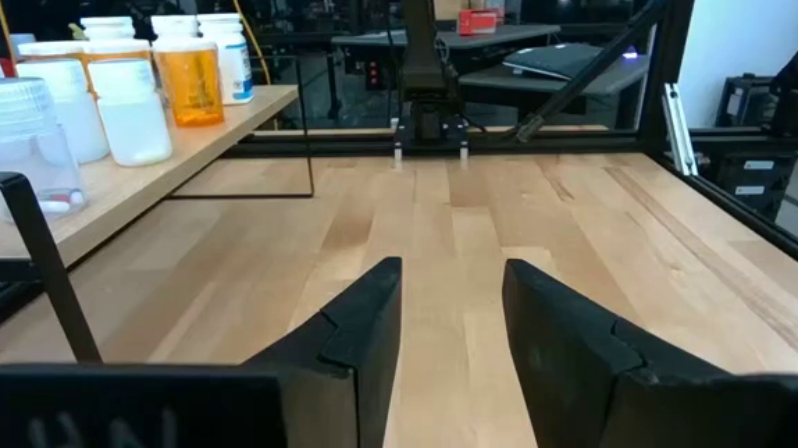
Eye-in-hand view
Please report the left/right offset of the cap located at column 63, row 73 from the gripper.
220 millimetres left

After going 400 millimetres forward, am I still short of the cap located at column 63, row 73? (Y/N)
N

Which way, up or down in its own camera frame, should the end effector shift to point directly at the cap located at column 63, row 73?
up

